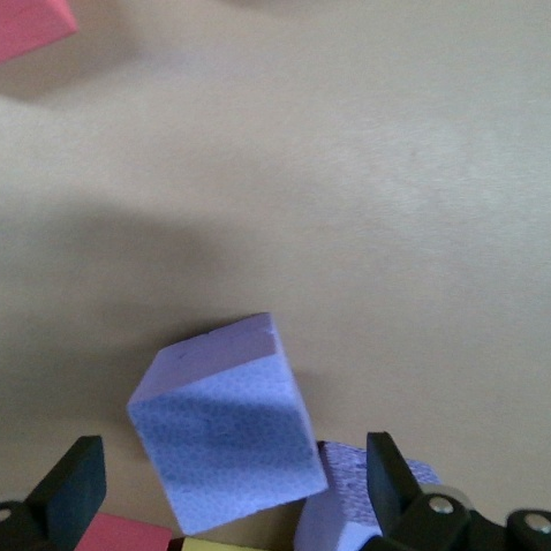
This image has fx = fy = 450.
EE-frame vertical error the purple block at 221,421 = up by 9 millimetres
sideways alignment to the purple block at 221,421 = left by 5 millimetres
